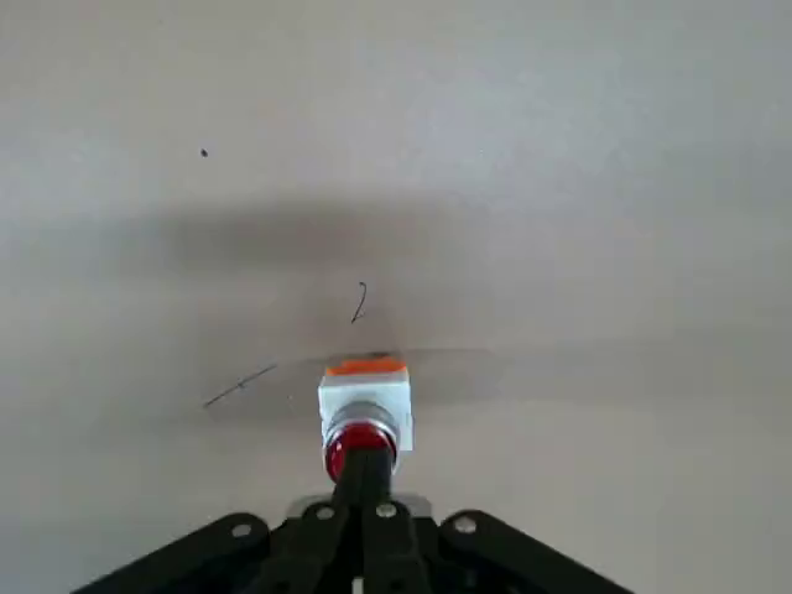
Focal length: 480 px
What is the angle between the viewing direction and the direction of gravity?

13 deg

